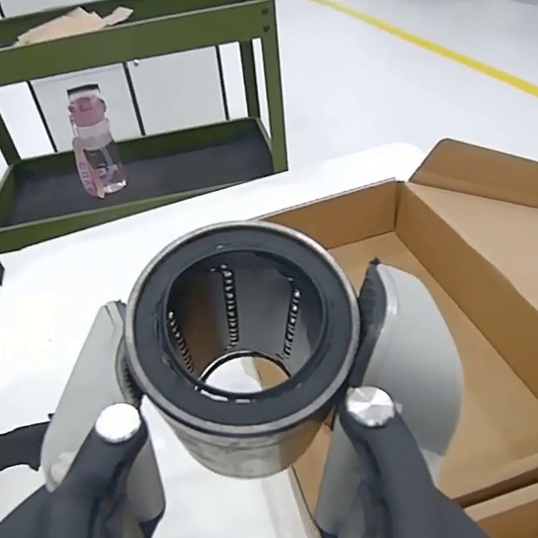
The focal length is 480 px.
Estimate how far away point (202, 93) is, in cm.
193.1
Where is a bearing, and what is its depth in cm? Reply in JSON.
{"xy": [246, 434], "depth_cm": 9.7}
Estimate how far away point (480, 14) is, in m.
3.04
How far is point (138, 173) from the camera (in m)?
1.13
